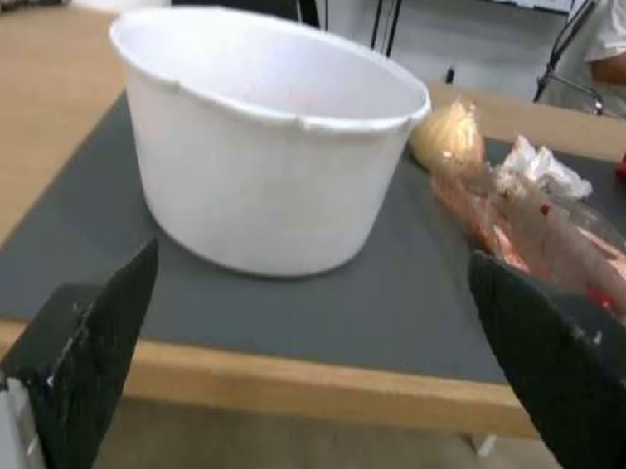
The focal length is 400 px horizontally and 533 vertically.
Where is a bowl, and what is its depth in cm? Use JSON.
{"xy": [264, 171], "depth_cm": 23.6}
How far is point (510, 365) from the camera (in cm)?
10.5
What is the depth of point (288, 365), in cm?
23.2
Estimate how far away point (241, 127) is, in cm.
22.0
